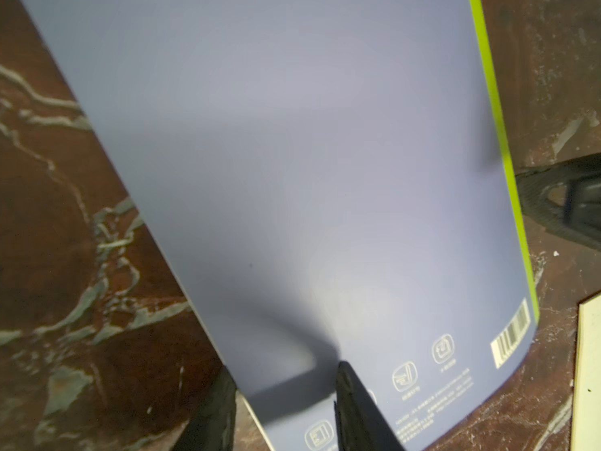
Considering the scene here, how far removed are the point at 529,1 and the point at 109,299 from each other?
21.9 centimetres

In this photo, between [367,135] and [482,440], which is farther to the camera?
[482,440]

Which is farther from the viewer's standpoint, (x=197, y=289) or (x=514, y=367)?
(x=514, y=367)

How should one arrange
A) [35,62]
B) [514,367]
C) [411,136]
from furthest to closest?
[514,367] > [411,136] > [35,62]

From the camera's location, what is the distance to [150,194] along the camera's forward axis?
78mm

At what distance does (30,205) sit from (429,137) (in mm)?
125

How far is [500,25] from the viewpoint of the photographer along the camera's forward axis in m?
0.132

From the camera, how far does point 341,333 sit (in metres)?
0.104

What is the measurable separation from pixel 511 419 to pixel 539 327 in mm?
56

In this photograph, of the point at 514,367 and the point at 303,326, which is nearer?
the point at 303,326

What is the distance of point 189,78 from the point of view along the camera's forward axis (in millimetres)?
72

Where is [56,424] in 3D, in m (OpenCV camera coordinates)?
(-0.072, 0.055, 0.077)

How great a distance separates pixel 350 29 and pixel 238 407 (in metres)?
0.126

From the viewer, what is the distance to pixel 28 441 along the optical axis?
74 millimetres

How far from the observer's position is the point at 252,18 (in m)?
0.071

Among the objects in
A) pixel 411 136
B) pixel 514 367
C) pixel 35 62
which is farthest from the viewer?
pixel 514 367

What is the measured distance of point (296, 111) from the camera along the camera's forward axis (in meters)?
0.079

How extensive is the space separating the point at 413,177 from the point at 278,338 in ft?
0.238

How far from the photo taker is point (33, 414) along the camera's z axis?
74 millimetres

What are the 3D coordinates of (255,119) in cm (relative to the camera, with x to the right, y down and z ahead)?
(-1.3, -2.9, 7.6)

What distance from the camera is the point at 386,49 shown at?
87 mm

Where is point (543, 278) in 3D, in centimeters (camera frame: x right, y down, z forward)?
(14.7, 3.0, 17.6)
